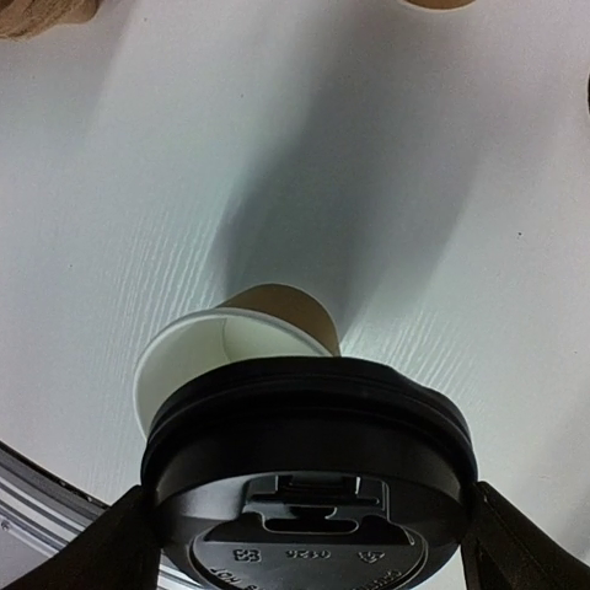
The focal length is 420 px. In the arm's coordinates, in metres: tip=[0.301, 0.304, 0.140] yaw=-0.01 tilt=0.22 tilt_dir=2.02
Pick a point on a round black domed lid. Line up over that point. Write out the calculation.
Round black domed lid: pixel (310, 473)
Going straight down, the gripper lands at: (310, 511)
Offset right in the picture ≈ 0.002 m
Offset up in the picture ≈ 0.026 m
Picture right, in the arm's axes = (cos(yaw), sin(yaw)) = (cos(-0.01), sin(-0.01)) = (1.000, -0.010)
Picture up, in the arm's axes = (-sin(yaw), cos(yaw)) = (0.010, 1.000)
Move = offset right · picture right + offset up · picture up = 0.002 · (1.000, -0.010) + 0.026 · (0.010, 1.000) = (0.002, 0.026) m
Goal = tip + move = (0.301, 0.304) + (0.002, 0.026) = (0.303, 0.330) m
Length of the move = √(0.002² + 0.026²) = 0.026 m
Already lined up (within 0.02 m)? 0.026 ≥ 0.02, so no
